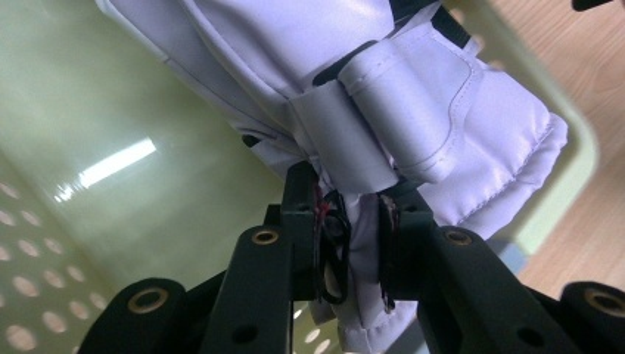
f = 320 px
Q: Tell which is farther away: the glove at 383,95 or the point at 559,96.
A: the point at 559,96
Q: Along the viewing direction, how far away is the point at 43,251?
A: 0.129 m
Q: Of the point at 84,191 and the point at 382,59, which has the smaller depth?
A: the point at 382,59
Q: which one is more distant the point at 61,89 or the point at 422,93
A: the point at 61,89
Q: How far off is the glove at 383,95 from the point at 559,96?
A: 0.115 m
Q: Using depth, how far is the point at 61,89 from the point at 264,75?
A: 0.135 m
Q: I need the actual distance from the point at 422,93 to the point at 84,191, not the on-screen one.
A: 0.156 m
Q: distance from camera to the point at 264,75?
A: 0.082 m
